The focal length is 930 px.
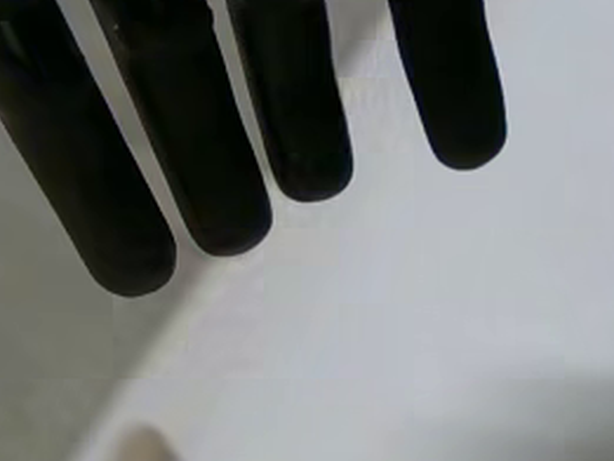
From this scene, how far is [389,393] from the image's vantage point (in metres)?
0.315

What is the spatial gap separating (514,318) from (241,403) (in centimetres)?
16.7

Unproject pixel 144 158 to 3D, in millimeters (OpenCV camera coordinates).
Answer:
(-103, -44, 622)

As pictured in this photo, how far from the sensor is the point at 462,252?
34.4 cm

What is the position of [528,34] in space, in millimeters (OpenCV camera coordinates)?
(105, -92, 440)

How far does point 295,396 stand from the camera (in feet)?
1.229

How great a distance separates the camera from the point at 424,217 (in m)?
0.391

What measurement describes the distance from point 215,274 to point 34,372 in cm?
12.4

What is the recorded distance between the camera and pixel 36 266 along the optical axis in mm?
582

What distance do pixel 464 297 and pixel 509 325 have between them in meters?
0.036

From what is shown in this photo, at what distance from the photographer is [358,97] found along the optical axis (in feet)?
2.005

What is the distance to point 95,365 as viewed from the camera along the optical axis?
59.1cm

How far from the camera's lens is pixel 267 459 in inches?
14.00

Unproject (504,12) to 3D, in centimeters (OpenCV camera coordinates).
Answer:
(10.4, -11.3, 49.0)

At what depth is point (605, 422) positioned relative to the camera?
22.3 cm

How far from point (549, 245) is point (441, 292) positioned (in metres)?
0.050
